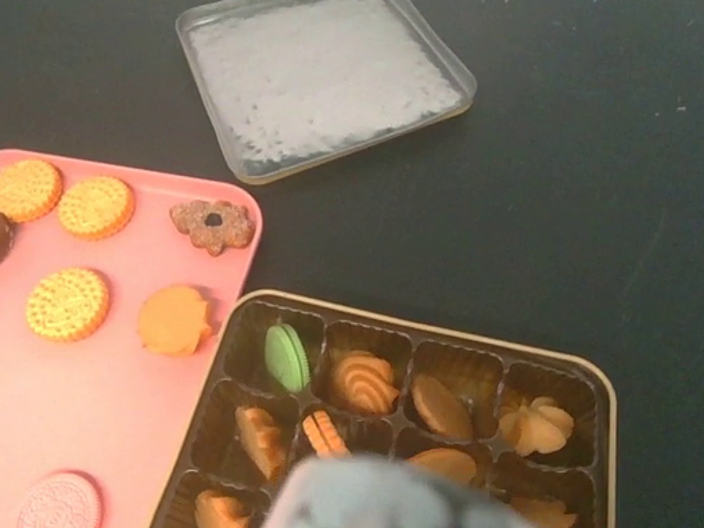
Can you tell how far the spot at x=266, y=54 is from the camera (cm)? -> 46.1
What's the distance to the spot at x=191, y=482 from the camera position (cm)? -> 25.5
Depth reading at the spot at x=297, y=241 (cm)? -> 37.4
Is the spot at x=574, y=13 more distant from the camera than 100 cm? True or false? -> False.
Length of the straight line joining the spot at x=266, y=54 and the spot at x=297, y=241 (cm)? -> 17.6
